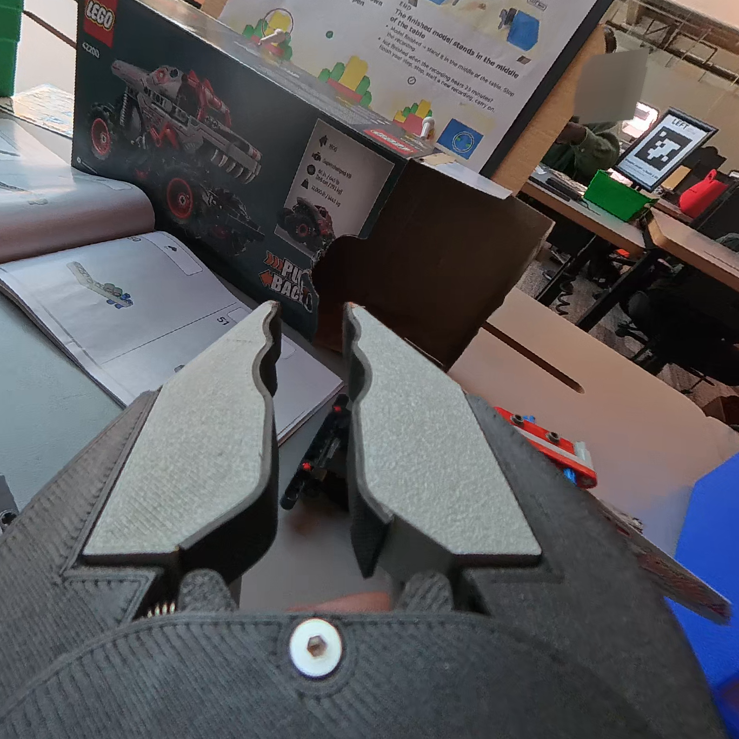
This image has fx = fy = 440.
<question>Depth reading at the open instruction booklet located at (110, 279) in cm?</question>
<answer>25.4 cm</answer>
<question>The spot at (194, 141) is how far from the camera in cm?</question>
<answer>27.9 cm</answer>
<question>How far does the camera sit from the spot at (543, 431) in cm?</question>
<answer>20.2 cm</answer>
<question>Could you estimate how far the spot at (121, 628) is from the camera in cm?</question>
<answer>5.0 cm</answer>
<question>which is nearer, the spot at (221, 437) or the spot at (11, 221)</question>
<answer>the spot at (221, 437)</answer>
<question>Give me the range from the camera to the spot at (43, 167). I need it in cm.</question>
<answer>30.7 cm</answer>
